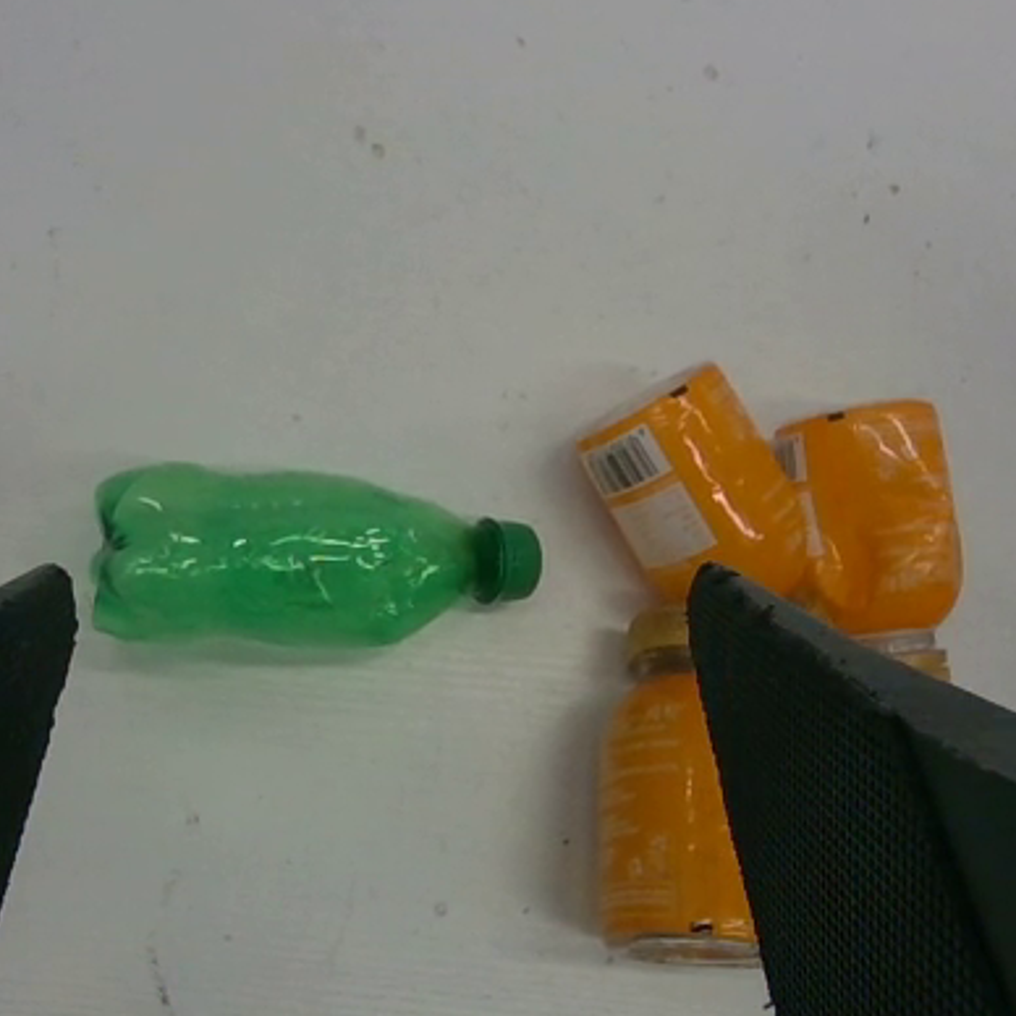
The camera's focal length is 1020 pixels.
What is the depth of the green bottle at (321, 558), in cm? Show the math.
True size ≈ 15.6 cm
Opposite edges: (101, 550), (538, 566)
Size in pixels = √((538 - 101)² + (566 - 550)²) = 437 px
Distance = focal length · true size / size in pixels = 1020 · 15.6 / 437 = 36.4 cm
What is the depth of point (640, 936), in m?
0.325
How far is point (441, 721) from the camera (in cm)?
38.0
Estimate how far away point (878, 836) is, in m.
0.091
